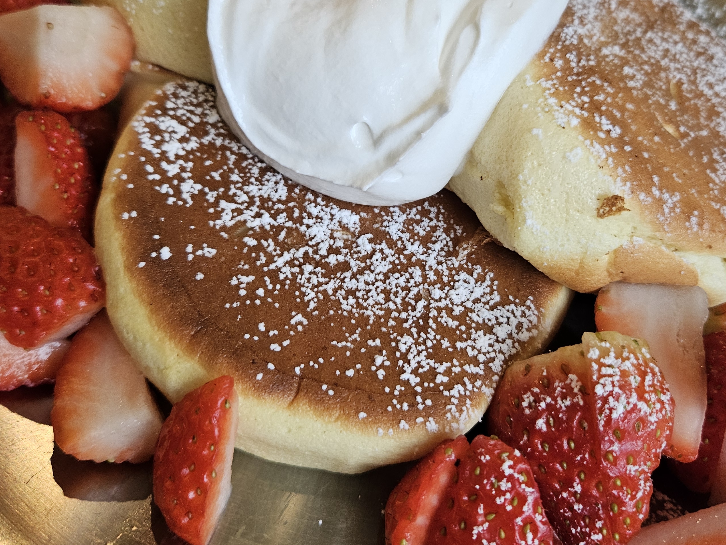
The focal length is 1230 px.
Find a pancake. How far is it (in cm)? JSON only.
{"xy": [307, 295], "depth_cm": 25.2}
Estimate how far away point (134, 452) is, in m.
0.240
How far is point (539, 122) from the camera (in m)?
0.262
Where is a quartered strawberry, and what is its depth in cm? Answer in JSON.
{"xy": [588, 436], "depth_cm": 23.1}
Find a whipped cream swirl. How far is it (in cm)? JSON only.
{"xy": [390, 27], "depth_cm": 25.7}
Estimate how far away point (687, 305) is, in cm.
26.5
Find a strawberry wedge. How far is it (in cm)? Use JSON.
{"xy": [717, 544], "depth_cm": 23.0}
